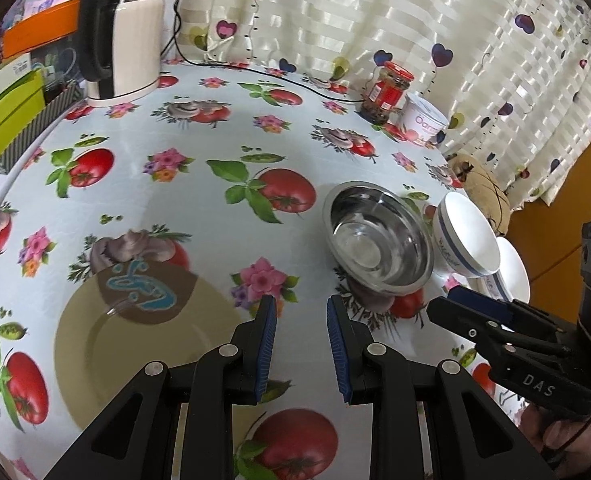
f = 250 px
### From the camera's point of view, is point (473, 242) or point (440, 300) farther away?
point (473, 242)

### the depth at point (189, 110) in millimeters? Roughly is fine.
309

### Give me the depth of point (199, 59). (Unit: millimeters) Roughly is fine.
419

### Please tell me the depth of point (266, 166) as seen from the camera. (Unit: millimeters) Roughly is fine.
284

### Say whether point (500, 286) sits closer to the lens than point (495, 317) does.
no

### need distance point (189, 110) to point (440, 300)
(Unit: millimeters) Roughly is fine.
382

